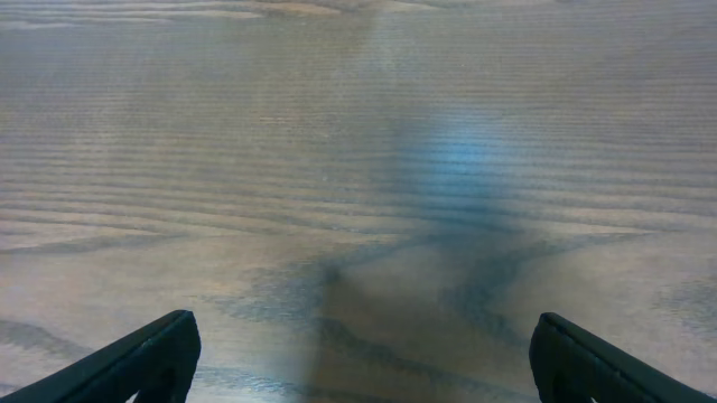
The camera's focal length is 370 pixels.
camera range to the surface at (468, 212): 19.9 cm
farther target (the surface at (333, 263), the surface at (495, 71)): the surface at (495, 71)
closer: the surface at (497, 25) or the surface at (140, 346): the surface at (140, 346)
